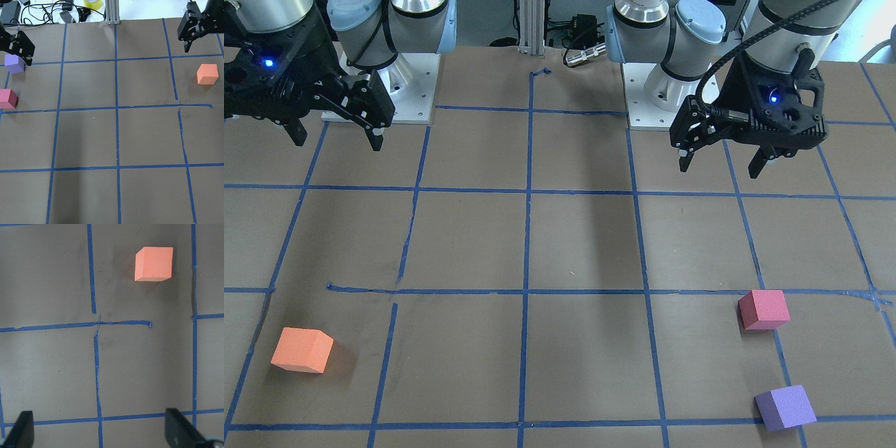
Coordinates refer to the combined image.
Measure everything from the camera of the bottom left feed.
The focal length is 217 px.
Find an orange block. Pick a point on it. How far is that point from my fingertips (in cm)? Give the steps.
Where the fingertips would meet: pixel (97, 414), depth ≈ 16.0 cm
Orange block: pixel (154, 263), depth ≈ 43.7 cm
Forward = object depth - fingertip depth = 43.7 - 16.0 = 27.7 cm
Right of the fingertips ≈ 13.6 cm
Down from the fingertips ≈ -20.5 cm
Distance = √(forward² + right² + down²) = √(27.7² + 13.6² + (-20.5)²) = 37.0 cm
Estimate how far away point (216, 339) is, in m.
0.518
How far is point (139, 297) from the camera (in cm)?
50.6
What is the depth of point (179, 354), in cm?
52.3
